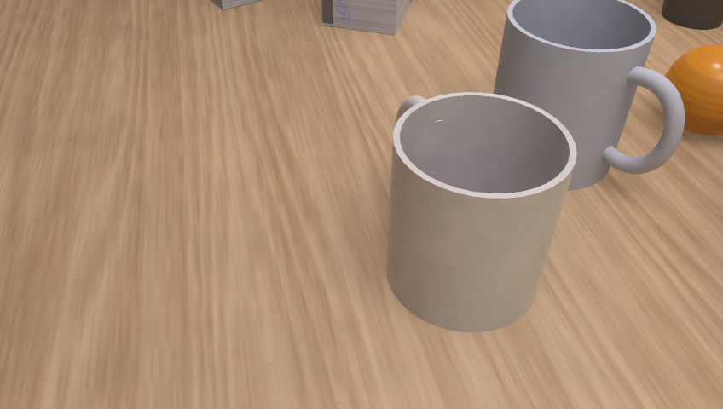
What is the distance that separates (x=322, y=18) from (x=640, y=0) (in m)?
0.310

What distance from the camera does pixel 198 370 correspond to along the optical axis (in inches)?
11.36

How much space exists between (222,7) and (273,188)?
0.266 metres

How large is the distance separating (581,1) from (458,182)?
0.147 m

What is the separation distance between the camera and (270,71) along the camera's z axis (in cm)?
49.6

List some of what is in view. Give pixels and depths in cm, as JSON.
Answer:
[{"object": "mug", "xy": [466, 233], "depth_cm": 26.4}]

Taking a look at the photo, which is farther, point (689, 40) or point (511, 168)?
point (689, 40)

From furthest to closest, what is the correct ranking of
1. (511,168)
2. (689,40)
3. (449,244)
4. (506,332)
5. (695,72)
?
(689,40) → (695,72) → (511,168) → (506,332) → (449,244)

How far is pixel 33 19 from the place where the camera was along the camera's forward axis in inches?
22.18

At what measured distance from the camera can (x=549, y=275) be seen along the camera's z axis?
33.5 cm

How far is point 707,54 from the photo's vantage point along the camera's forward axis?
1.332 feet

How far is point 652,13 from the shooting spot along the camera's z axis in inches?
22.95

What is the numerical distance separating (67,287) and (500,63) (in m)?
0.272

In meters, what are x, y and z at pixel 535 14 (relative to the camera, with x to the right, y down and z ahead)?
(0.108, -0.119, 0.391)

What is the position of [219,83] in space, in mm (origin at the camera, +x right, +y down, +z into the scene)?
(-109, -93, 482)

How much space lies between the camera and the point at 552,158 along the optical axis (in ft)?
0.973

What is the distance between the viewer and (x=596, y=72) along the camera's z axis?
1.095 ft

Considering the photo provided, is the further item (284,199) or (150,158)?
(150,158)
